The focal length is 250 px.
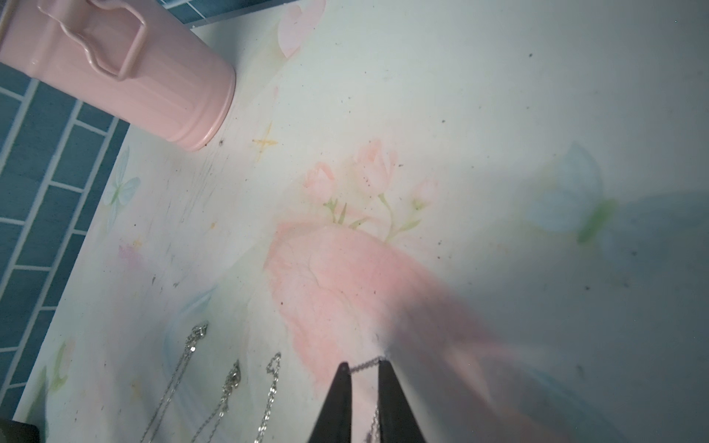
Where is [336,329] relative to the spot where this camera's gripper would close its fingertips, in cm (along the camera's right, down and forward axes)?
(-1.2, -0.3, 3.2)

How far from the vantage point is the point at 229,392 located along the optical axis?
154 mm

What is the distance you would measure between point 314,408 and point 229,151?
7.57 inches

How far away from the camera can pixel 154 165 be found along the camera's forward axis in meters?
0.288

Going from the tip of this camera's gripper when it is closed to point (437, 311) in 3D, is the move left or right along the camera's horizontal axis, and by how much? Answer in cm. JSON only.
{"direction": "right", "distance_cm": 3.3}

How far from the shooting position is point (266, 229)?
0.557 ft

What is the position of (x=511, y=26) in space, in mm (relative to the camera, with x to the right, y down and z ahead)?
(72, -89, 116)

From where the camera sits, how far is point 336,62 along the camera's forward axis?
0.559 ft

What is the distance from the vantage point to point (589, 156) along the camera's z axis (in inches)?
3.60

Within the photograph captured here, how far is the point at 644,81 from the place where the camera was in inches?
3.47

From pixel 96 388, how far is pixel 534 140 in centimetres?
40.3

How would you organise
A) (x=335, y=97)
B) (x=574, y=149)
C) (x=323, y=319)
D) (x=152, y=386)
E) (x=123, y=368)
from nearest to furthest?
(x=574, y=149) < (x=323, y=319) < (x=335, y=97) < (x=152, y=386) < (x=123, y=368)

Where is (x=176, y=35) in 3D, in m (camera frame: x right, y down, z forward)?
(-0.135, -0.134, 0.185)

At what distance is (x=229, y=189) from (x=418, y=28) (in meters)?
0.169

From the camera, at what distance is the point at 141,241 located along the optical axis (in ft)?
0.863

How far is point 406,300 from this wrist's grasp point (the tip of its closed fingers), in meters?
0.034

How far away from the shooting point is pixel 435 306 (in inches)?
4.17

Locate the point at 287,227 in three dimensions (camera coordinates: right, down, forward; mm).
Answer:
(-45, -1, 160)

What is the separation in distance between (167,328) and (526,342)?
0.812ft

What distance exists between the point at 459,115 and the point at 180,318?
237 mm

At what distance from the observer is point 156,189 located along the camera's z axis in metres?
0.272

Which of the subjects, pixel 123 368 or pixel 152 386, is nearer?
pixel 152 386

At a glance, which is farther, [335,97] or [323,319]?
[335,97]

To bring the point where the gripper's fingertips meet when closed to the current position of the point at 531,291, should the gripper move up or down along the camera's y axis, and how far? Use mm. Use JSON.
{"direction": "up", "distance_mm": 30}

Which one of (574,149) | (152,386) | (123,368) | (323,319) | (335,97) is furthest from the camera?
(123,368)

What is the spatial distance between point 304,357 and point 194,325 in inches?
4.29
